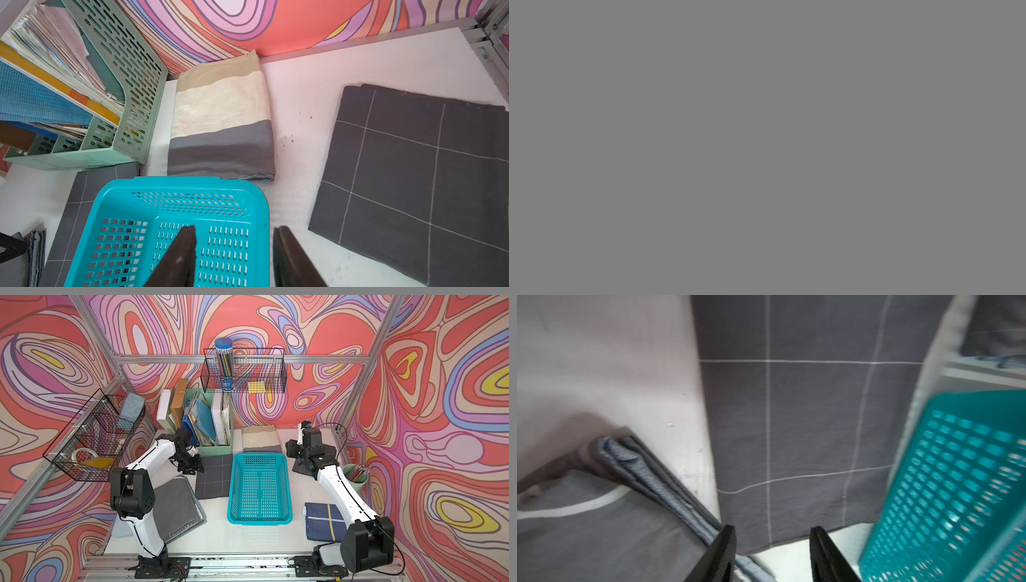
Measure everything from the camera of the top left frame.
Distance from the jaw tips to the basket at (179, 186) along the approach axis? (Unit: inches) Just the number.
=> 5.6
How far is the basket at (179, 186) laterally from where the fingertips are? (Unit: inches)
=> left 3.3
